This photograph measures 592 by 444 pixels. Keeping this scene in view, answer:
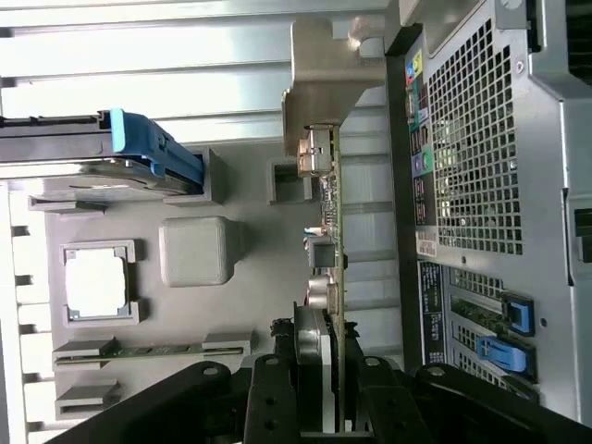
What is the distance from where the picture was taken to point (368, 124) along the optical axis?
0.979 feet

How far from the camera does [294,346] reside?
0.13 m

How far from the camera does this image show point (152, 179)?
0.599 ft

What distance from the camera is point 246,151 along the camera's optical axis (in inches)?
11.54

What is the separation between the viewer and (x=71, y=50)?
0.29 metres

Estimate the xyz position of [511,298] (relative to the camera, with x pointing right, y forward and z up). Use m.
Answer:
(0.099, 0.165, -0.033)

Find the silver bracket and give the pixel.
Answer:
(324,78)

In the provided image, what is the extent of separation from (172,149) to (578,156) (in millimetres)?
175

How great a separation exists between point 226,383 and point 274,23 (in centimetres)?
28.6

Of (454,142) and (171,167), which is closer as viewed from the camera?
(171,167)

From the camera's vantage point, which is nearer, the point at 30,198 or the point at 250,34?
the point at 30,198

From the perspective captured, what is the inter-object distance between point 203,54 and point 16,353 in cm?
28.8

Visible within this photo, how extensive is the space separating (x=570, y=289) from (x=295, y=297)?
0.639 feet

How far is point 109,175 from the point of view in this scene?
159 millimetres

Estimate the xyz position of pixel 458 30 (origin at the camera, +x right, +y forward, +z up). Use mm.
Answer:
(90, 199, 108)

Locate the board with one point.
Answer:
(333, 232)

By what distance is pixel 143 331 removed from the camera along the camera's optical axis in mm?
290

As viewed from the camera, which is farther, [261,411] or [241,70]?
[241,70]

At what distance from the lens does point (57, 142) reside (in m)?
0.14
